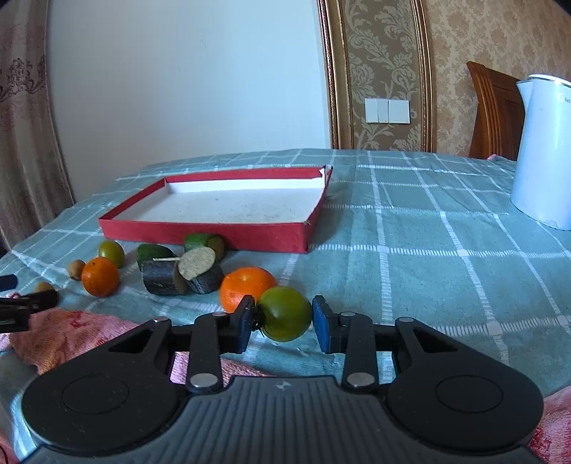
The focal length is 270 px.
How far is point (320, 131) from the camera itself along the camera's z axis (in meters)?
0.95

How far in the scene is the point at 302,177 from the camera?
1.383ft

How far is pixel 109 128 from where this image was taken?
0.90 meters

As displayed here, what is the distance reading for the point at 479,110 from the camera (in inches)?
30.70

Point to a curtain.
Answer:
(25, 143)

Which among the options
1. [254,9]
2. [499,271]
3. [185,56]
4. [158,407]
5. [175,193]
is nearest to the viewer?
[158,407]

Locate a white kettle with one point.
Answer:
[544,154]

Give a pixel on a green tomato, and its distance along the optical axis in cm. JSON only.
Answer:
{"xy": [284, 313], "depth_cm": 13.1}

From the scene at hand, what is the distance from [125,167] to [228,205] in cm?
88.6

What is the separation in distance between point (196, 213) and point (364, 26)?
0.86 m

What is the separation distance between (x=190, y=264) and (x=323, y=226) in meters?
0.17

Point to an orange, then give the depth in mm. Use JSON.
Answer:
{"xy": [243, 286], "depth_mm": 187}

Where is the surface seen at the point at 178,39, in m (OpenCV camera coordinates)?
(-0.402, -0.759, 0.755)

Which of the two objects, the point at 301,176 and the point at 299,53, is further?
the point at 299,53

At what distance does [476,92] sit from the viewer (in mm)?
758

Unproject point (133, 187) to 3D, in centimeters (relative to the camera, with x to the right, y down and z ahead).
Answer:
(-38.3, -12.8, 60.0)

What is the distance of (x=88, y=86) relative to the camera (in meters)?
0.80

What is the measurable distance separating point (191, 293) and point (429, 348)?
0.21m

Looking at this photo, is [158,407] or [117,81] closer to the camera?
[158,407]

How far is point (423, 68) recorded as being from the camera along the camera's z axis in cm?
74.2

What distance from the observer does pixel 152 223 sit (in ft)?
0.98
